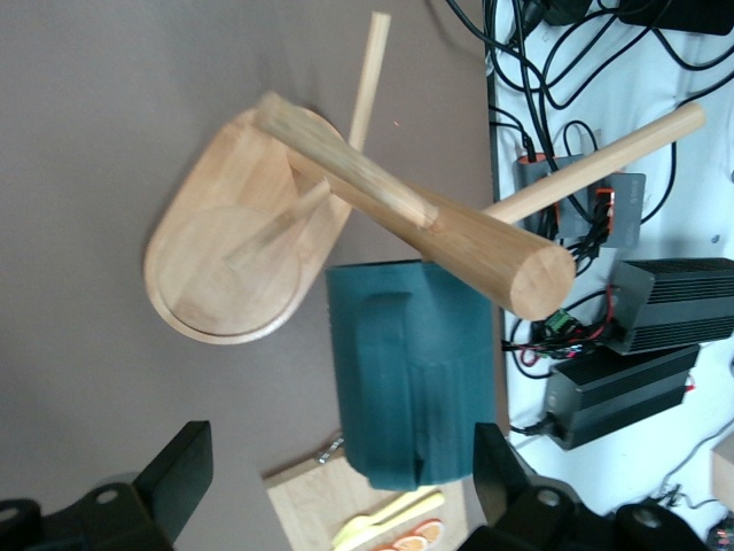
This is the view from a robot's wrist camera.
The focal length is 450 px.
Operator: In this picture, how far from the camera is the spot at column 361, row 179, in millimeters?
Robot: Approximately 135 mm.
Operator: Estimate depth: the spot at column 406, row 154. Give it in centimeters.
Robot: Approximately 41 cm.
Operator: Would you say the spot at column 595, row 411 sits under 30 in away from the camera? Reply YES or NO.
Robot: YES.
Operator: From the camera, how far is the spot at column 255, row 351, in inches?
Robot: Approximately 17 in.
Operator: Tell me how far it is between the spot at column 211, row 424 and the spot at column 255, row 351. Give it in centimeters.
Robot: Approximately 9 cm.
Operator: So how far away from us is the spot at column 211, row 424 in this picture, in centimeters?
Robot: Approximately 44 cm.
